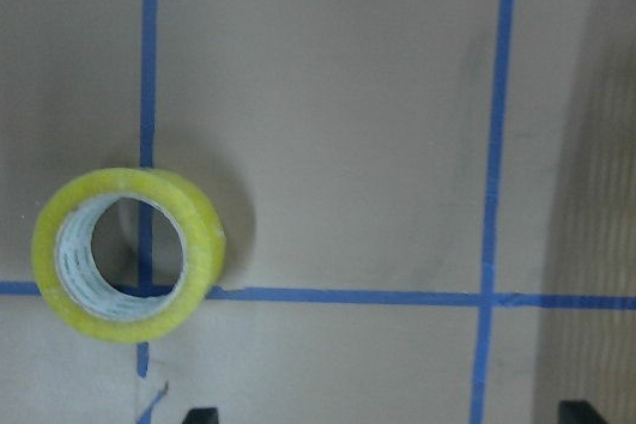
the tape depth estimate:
34.9 cm
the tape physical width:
11.5 cm
